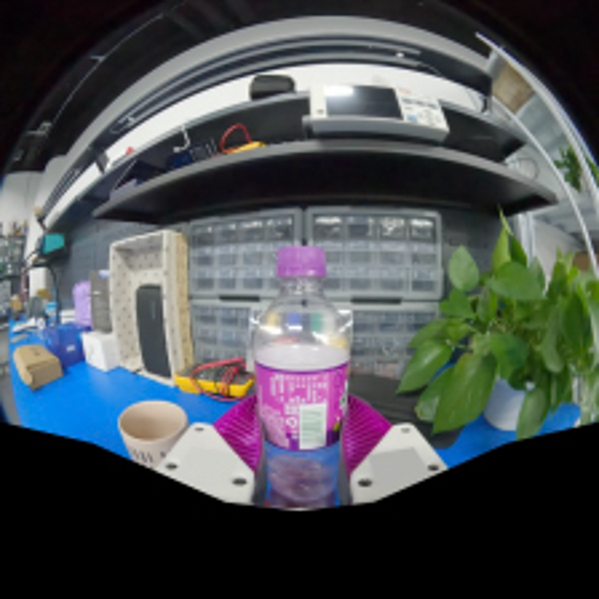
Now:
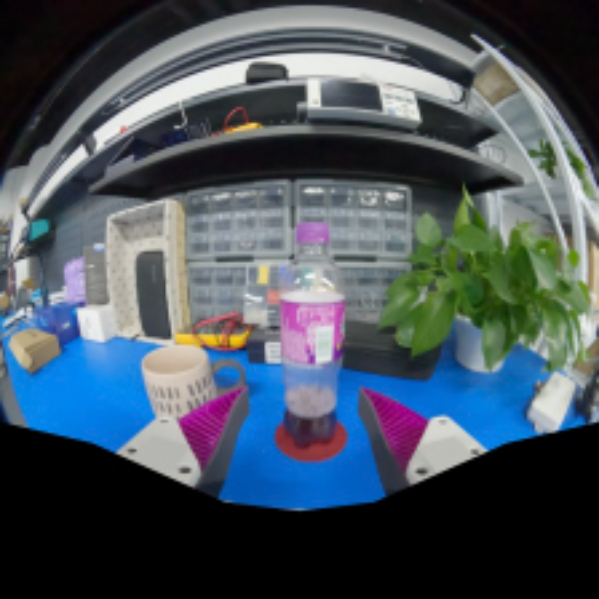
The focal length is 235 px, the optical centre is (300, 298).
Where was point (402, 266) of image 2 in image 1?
[431, 308]
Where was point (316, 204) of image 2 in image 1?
[331, 236]
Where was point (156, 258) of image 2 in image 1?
[154, 293]
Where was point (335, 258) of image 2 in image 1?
[352, 300]
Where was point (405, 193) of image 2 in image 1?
[434, 221]
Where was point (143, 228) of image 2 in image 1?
[146, 258]
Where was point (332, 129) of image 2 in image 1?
[344, 144]
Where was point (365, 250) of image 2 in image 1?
[387, 290]
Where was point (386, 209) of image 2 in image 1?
[413, 241]
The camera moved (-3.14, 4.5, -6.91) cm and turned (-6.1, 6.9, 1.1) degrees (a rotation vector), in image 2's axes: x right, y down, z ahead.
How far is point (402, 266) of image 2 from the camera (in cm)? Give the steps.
Same point in image 1: (431, 308)
Lens distortion: too large to triangulate
Depth by eye ≈ 51.3 cm
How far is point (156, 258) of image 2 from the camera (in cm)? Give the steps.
Same point in image 1: (154, 293)
Lens distortion: too large to triangulate
Depth by eye ≈ 45.7 cm
